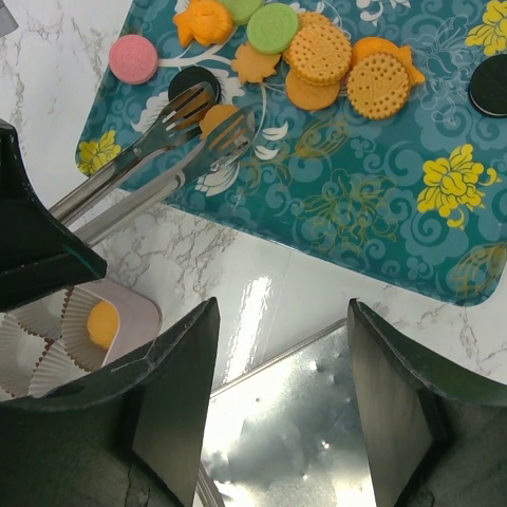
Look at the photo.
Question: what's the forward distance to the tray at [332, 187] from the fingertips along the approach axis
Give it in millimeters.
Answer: 176 millimeters

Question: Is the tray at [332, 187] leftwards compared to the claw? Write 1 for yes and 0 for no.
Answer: 0

